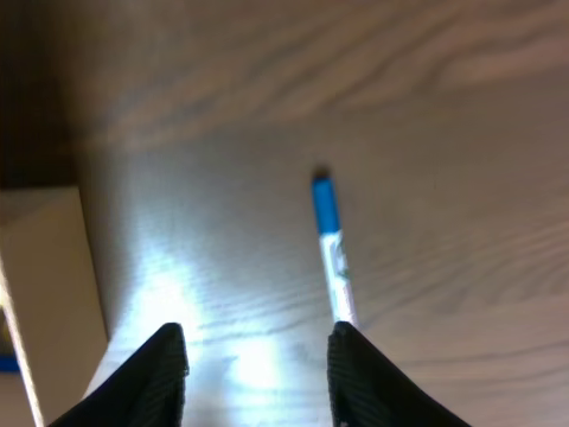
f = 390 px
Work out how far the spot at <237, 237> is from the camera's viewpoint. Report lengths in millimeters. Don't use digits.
Two hundred eighty-five millimetres
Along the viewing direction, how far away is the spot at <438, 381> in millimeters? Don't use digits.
Three hundred forty-three millimetres
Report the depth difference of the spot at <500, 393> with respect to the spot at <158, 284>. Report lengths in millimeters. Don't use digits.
Sixty-four millimetres
